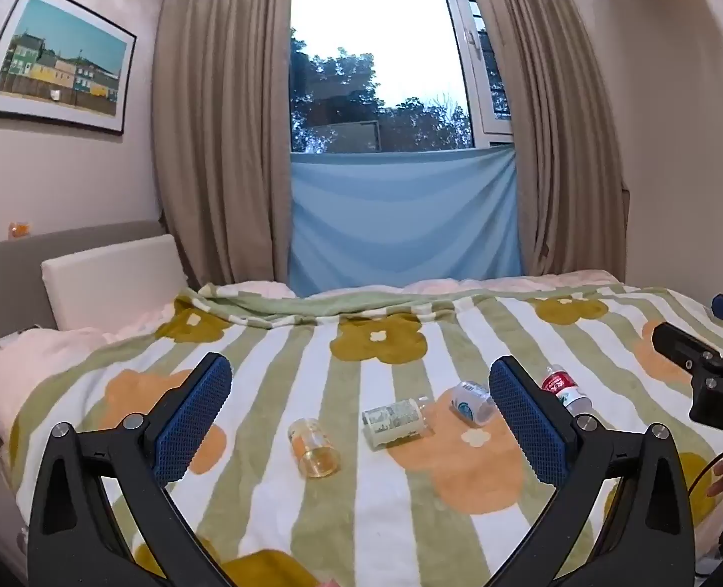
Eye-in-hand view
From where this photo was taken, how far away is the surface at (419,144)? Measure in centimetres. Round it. 125 cm
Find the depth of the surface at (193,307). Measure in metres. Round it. 0.84 m
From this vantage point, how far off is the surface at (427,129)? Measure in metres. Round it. 1.23 m
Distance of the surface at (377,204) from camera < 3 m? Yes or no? yes
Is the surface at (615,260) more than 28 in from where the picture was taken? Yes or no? yes
